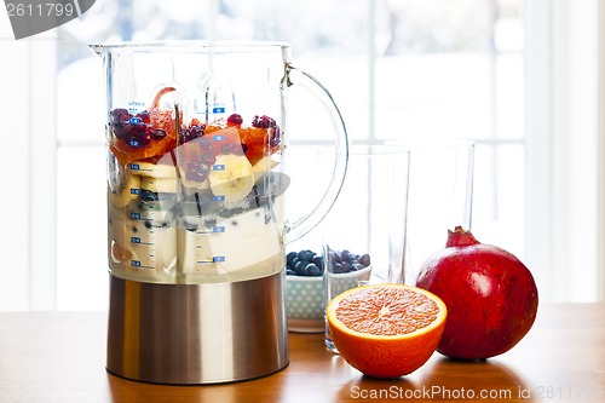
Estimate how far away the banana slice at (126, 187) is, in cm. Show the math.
Endpoints: (124, 171), (124, 207)
Real size ≈ 2.6 cm
Size in the image = 207 − 171 = 36 px
Focal length ≈ 1600 px
Depth = focal length × real size ÷ size in the image = 1600 × 2.6 ÷ 36 = 115.6 cm
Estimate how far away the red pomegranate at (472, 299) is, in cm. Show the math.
Endpoints: (460, 226), (460, 359)
Real size ≈ 9.8 cm
Size in the image = 359 − 226 = 133 px
Depth = focal length × real size ÷ size in the image = 1600 × 9.8 ÷ 133 = 117.9 cm
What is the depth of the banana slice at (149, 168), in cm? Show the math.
Endpoints: (129, 168), (175, 168)
Real size ≈ 3.3 cm
Size in the image = 175 − 129 = 46 px
Depth = focal length × real size ÷ size in the image = 1600 × 3.3 ÷ 46 = 114.8 cm
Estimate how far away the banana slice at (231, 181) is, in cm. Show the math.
Endpoints: (231, 153), (231, 203)
Real size ≈ 3.5 cm
Size in the image = 203 − 153 = 50 px
Depth = focal length × real size ÷ size in the image = 1600 × 3.5 ÷ 50 = 112.0 cm
